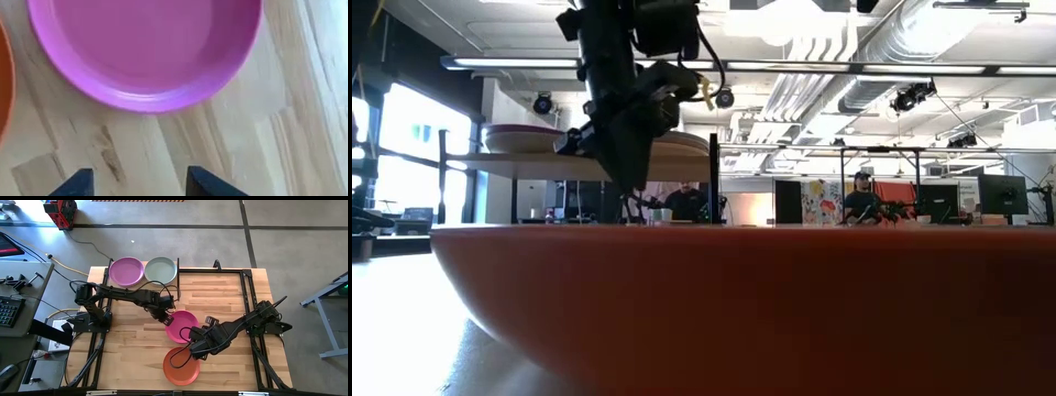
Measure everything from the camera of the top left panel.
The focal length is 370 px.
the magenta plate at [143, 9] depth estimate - 0.319 metres.
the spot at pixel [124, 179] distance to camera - 0.317 metres.
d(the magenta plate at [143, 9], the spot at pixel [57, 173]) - 0.158 metres.
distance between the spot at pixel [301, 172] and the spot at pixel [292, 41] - 0.129 metres.
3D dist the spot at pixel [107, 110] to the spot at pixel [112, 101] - 0.028 metres.
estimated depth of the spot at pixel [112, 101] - 0.285 metres.
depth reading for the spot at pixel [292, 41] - 0.378 metres.
